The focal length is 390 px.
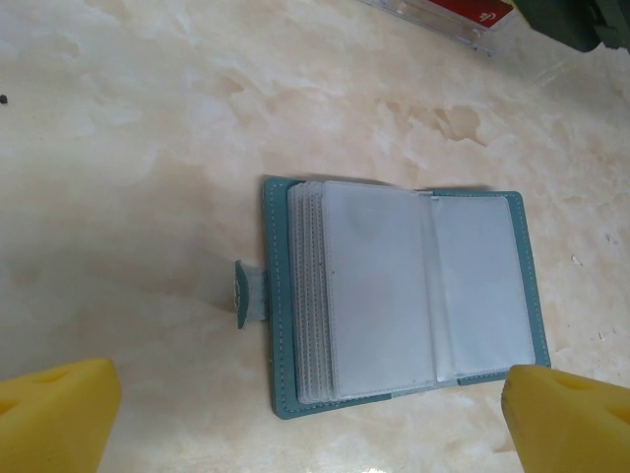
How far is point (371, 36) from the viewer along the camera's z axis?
22.8 centimetres

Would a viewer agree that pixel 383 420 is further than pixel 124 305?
Yes

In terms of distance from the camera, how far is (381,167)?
0.21 m

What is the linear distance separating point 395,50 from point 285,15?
0.234 ft

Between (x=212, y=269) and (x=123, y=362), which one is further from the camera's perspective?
(x=212, y=269)

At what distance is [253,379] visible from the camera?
15.9 cm

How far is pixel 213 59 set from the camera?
181mm

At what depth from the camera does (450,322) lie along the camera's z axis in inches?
7.79

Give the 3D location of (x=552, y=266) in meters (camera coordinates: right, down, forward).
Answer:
(0.163, 0.018, 0.256)

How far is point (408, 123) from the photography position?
0.743 feet

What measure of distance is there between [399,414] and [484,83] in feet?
0.73

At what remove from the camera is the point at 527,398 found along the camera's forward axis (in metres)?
0.09

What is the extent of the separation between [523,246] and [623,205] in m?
0.16

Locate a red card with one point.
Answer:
(462, 14)

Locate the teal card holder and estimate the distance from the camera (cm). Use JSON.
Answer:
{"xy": [404, 296], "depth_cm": 18.7}

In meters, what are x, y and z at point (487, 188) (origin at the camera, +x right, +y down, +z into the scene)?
(0.114, -0.033, 0.245)

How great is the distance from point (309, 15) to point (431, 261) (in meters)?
0.15

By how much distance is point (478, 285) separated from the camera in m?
0.21

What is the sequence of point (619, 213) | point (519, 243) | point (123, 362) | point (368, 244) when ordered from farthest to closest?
1. point (619, 213)
2. point (519, 243)
3. point (368, 244)
4. point (123, 362)
